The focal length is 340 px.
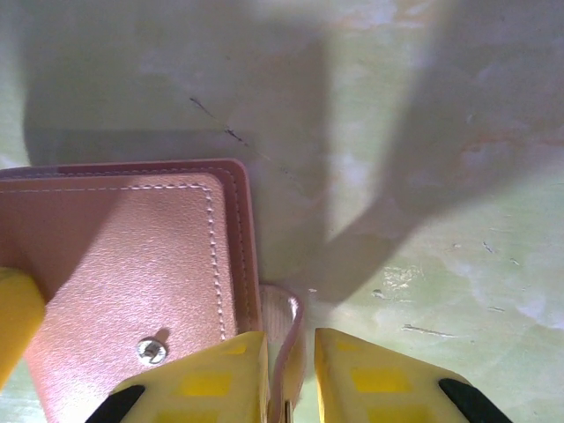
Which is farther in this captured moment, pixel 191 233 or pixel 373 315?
pixel 373 315

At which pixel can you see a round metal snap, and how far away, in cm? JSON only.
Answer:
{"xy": [152, 351], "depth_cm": 10.2}

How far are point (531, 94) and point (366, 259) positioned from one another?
0.06 metres

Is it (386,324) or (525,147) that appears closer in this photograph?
(525,147)

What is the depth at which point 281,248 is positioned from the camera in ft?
0.34

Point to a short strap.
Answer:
(285, 326)

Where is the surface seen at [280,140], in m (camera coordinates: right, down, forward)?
(-0.001, -0.020, 0.095)

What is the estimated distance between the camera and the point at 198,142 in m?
0.10

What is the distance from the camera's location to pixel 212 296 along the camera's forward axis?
0.09 meters

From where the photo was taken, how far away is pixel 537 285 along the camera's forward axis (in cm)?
10.0

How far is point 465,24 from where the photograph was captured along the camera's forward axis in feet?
0.27

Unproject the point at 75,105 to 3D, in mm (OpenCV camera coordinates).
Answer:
(-60, -31, 98)

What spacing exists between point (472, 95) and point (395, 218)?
1.47 inches

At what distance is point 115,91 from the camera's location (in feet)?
0.31

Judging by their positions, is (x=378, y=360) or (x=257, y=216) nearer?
(x=378, y=360)

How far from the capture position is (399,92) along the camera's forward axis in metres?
0.09

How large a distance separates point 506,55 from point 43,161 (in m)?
0.13

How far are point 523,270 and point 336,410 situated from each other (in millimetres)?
73

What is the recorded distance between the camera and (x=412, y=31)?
0.272 ft
